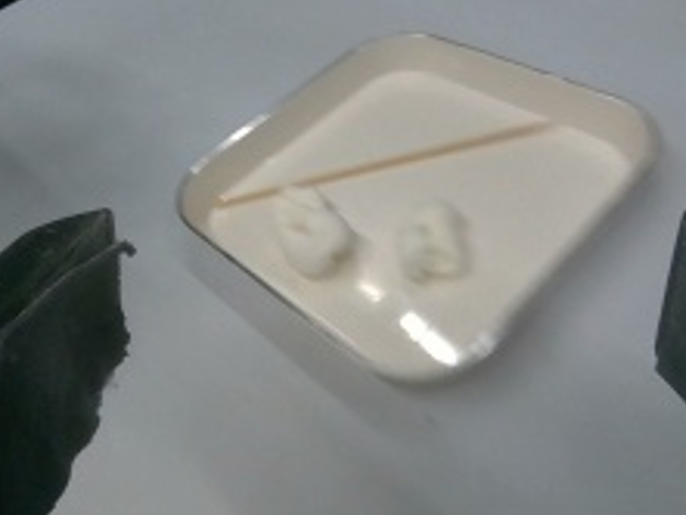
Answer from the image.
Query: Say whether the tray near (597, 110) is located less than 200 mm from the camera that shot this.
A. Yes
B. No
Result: B
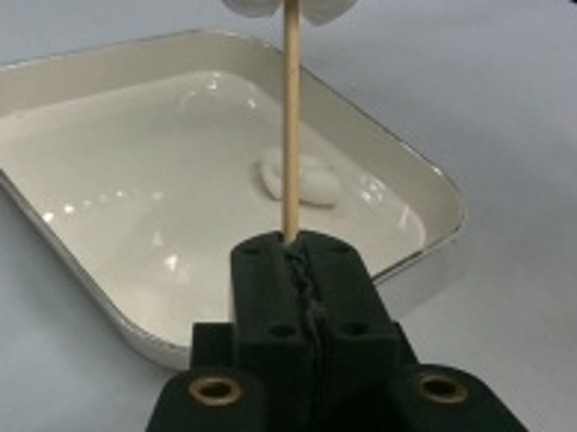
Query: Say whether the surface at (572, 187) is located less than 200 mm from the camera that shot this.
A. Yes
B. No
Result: B
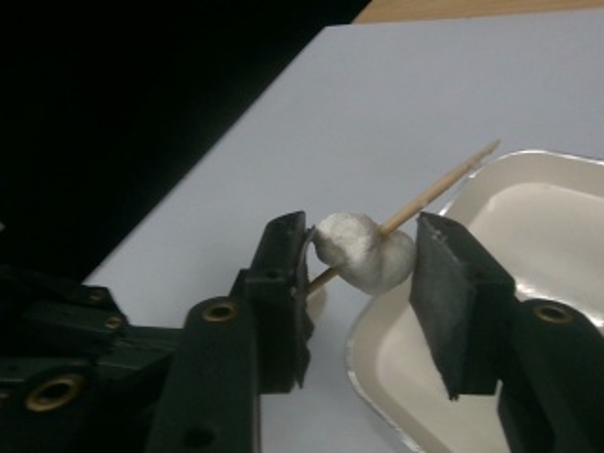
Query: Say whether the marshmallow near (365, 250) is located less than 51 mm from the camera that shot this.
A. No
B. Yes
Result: A
